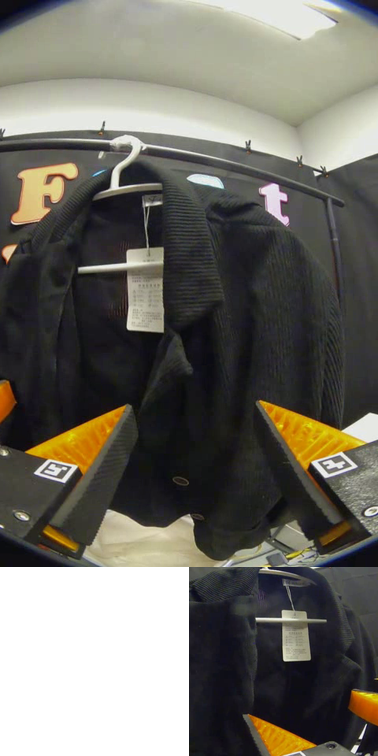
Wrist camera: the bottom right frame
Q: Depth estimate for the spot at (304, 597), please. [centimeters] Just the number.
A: 26.1
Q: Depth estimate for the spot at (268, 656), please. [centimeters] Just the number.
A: 23.6
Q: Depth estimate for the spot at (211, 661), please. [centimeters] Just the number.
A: 17.7
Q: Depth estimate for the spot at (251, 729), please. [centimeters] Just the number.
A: 12.1
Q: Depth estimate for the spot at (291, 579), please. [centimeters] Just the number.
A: 24.8
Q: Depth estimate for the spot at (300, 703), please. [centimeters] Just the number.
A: 25.6
